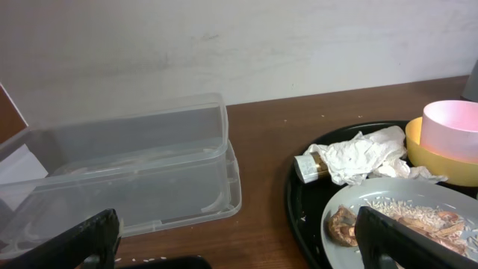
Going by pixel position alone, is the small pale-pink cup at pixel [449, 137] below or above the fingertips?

above

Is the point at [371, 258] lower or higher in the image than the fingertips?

lower

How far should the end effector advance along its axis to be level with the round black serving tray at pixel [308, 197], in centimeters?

about 18 cm

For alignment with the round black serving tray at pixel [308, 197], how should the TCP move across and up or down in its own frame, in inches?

right: 4 in, down: 6 in

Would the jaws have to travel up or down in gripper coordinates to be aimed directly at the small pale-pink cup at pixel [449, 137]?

down

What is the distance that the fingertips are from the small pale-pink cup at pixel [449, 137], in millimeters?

about 309 mm

